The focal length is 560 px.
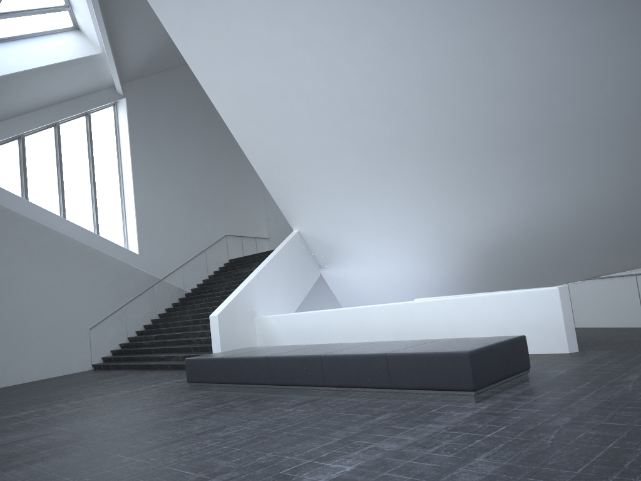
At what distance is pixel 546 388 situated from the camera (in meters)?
6.45

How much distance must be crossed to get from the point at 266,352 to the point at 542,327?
4.64m

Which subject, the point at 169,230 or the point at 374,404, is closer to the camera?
the point at 374,404

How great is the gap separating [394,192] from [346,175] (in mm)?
1354

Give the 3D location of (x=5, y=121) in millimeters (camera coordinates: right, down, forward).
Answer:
(-9192, -3485, 16223)

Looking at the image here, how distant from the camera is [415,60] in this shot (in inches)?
393

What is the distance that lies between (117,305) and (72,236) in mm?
2794

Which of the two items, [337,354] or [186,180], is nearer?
[337,354]

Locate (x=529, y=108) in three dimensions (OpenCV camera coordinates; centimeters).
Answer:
(361, -227, 957)

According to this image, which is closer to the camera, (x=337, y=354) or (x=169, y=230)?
(x=337, y=354)

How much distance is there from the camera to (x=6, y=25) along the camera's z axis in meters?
14.7

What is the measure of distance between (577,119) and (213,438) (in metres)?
7.59

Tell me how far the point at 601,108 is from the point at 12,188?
1587 cm

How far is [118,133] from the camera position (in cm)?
2063

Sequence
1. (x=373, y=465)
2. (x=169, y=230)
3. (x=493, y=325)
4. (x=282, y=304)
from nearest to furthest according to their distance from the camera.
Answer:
(x=373, y=465) < (x=493, y=325) < (x=282, y=304) < (x=169, y=230)

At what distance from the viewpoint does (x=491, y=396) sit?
6.39 m

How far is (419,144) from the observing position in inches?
465

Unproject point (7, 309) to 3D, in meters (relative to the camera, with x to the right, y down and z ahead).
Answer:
(-8.69, 1.92, 15.39)

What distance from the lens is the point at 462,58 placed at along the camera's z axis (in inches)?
371

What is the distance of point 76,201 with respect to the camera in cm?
1867

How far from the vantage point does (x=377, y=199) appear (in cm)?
1442

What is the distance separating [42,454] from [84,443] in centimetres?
46

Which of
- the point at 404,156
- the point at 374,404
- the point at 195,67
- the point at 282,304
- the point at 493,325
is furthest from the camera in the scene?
the point at 282,304
